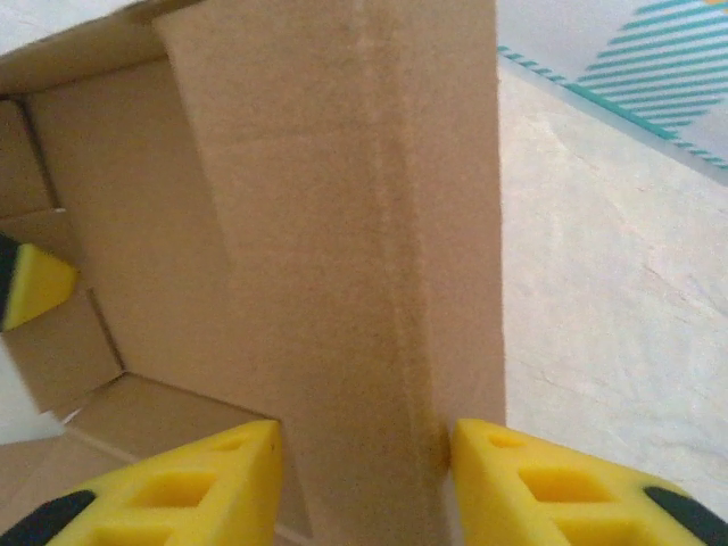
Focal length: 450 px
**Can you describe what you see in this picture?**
An open brown cardboard box sits on a pale, wrinkled surface, with yellow gripper fingers at the bottom edge, another yellow and black piece at the left, and a white item with teal stripes at the top right.

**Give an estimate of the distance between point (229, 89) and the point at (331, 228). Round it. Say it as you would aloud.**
Three centimetres.

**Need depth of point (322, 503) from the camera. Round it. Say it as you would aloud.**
Eleven centimetres.

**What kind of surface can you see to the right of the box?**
A pale, wrinkled surface

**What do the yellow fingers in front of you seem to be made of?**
They look like they are made of plastic or a rubbery material.

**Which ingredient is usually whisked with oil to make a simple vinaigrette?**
Vinegar

